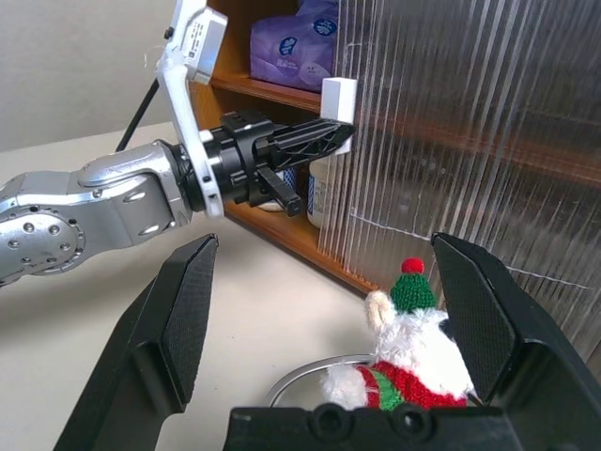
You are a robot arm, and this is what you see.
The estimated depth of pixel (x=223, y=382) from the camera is 28 centimeters.
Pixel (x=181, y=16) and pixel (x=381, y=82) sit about 13 centimeters from each other.
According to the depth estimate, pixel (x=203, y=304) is 10 centimeters from the camera.
